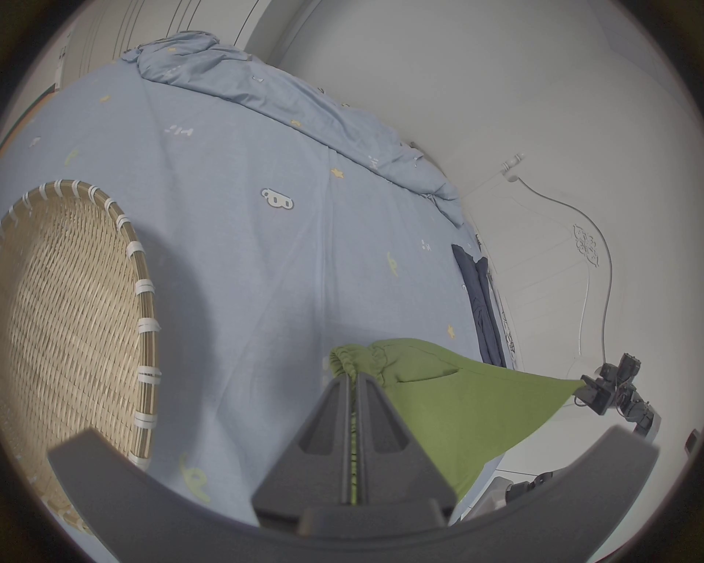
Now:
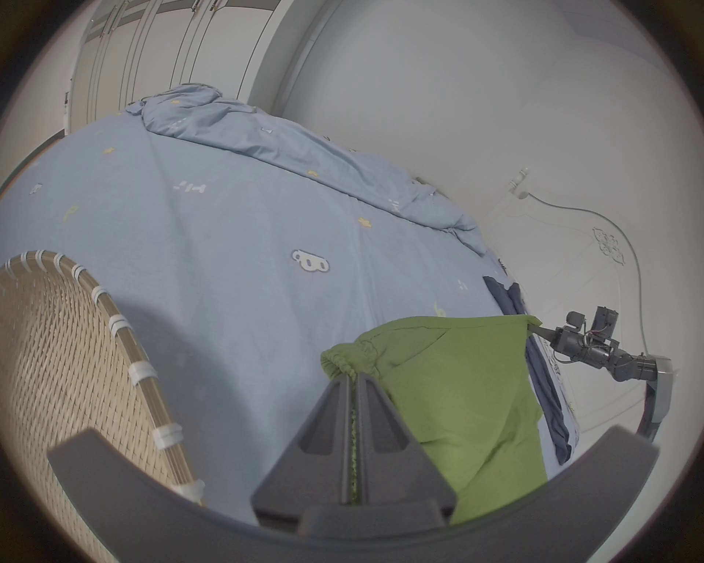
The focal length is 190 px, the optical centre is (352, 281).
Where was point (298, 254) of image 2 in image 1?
[267, 192]
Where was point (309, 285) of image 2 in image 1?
[272, 217]
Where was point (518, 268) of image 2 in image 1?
[493, 246]
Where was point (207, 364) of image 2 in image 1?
[181, 266]
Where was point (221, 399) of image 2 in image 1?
[188, 292]
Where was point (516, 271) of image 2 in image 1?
[490, 248]
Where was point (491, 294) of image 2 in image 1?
[456, 261]
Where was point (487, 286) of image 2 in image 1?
[453, 253]
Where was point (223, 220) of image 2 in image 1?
[206, 159]
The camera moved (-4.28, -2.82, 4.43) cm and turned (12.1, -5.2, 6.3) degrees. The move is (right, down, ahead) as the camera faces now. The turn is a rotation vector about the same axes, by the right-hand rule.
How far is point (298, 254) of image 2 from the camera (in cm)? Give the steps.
In image 1: (267, 192)
Lens distortion: too large to triangulate
Estimated depth ≈ 23.9 cm
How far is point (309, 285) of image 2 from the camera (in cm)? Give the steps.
In image 1: (272, 217)
Lens distortion: too large to triangulate
Estimated depth ≈ 21.7 cm
